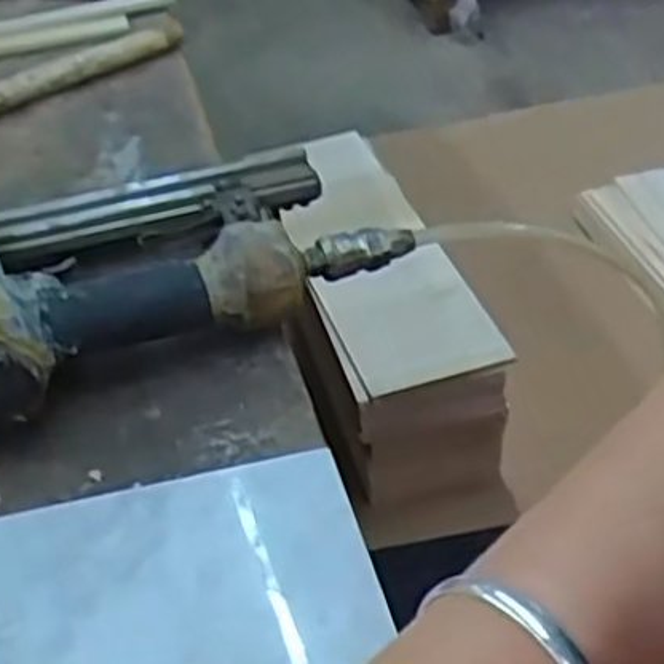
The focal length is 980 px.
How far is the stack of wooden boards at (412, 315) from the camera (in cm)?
75.8
